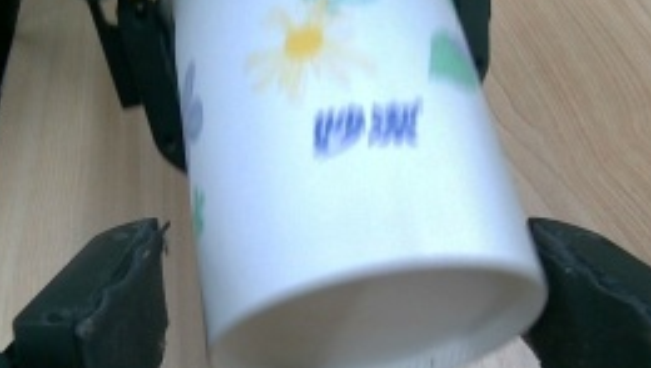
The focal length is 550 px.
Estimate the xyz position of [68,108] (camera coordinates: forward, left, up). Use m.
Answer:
(0.283, 0.136, 0.040)

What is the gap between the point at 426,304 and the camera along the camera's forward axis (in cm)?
8.6

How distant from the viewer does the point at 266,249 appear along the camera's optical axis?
0.077 meters

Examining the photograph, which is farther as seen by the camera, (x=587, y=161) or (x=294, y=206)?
(x=587, y=161)

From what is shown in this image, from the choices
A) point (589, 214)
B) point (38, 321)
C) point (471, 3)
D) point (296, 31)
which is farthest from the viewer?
point (589, 214)

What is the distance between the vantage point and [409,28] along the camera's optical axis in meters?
0.089

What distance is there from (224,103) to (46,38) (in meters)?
0.288

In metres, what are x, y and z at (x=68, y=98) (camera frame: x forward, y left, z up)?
(0.288, 0.138, 0.046)

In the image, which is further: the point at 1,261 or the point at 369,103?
the point at 1,261

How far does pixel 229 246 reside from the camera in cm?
8.2

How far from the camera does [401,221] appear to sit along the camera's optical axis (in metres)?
0.076

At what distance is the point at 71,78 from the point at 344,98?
263 mm

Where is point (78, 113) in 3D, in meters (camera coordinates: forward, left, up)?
(0.280, 0.129, 0.036)

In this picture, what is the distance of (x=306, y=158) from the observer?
8.0 cm

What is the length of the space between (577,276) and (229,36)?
6.7 centimetres

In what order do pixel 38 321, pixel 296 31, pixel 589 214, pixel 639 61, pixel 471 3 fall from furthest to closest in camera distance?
1. pixel 639 61
2. pixel 589 214
3. pixel 471 3
4. pixel 296 31
5. pixel 38 321

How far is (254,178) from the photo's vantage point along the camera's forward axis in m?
0.082

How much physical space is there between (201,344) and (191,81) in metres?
0.125

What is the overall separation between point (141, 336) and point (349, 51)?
0.180 ft

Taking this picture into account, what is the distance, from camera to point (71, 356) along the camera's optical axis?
63mm

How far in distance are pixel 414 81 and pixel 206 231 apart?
40 mm

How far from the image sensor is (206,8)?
0.326ft

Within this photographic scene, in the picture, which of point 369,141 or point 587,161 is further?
point 587,161
